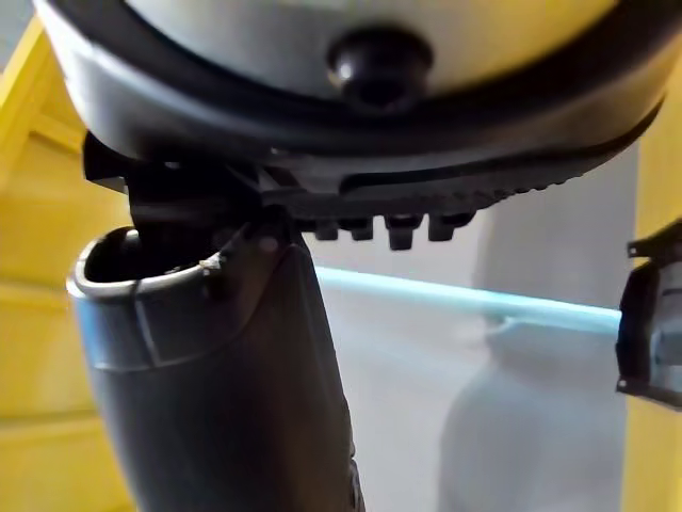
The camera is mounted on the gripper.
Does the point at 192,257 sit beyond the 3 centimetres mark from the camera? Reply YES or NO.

YES

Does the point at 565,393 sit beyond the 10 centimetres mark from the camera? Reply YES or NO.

YES

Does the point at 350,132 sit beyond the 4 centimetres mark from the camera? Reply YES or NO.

YES

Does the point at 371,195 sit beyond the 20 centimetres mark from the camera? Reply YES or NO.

NO

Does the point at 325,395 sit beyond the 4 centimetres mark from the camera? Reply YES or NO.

YES

